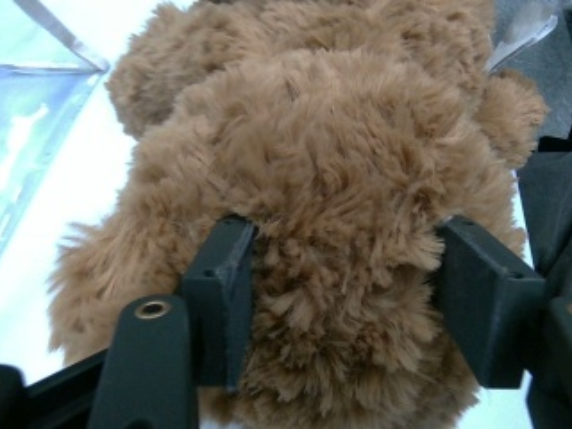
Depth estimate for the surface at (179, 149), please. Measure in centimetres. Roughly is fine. The camera is 10 centimetres from the surface at (179, 149).
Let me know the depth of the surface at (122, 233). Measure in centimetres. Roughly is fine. 10 centimetres or so.
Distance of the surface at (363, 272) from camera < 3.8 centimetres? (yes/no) no
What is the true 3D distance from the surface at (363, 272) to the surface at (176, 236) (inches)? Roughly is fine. roughly 2 inches
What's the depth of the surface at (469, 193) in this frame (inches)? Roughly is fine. Depth: 4 inches.
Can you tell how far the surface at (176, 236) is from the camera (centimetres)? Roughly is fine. The depth is 10 centimetres.
